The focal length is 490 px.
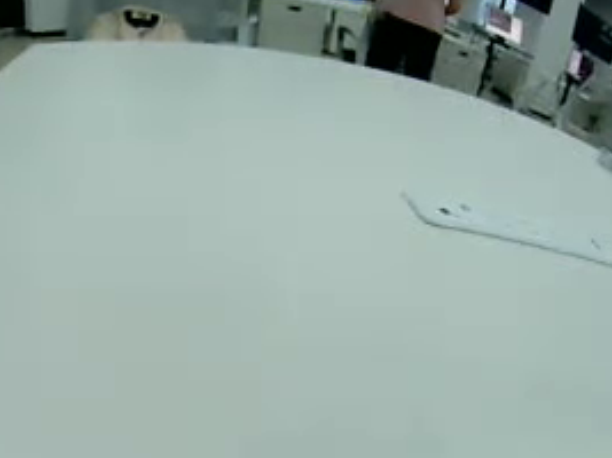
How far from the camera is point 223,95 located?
56.5cm

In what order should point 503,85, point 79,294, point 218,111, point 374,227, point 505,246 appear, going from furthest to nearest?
point 503,85
point 218,111
point 505,246
point 374,227
point 79,294

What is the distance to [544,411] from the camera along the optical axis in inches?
9.82

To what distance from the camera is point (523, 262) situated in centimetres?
39.5

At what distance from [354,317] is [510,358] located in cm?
10.6

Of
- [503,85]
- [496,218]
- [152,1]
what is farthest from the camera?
[503,85]

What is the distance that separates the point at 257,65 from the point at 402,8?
7.927ft

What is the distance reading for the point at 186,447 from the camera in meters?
0.175

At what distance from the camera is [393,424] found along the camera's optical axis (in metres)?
0.213

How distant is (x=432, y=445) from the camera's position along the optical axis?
0.683 ft

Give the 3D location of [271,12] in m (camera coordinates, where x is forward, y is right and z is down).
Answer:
(3.006, -0.151, -1.447)

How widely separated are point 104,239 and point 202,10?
1345mm

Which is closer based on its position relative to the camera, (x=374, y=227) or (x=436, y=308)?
(x=436, y=308)

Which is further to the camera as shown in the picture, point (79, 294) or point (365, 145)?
point (365, 145)

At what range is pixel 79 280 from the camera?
243mm

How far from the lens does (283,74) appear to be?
0.706 meters

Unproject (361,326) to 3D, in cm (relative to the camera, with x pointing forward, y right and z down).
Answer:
(26.6, 3.1, 5.3)

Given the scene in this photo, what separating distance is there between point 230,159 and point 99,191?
0.395 feet

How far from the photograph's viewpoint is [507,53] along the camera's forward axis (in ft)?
13.210

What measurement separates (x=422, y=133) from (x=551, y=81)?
4.300 meters

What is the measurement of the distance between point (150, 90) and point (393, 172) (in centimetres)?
28.9

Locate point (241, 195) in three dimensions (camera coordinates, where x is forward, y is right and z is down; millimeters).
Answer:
(358, -46, -25)

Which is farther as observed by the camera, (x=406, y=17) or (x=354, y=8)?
(x=354, y=8)
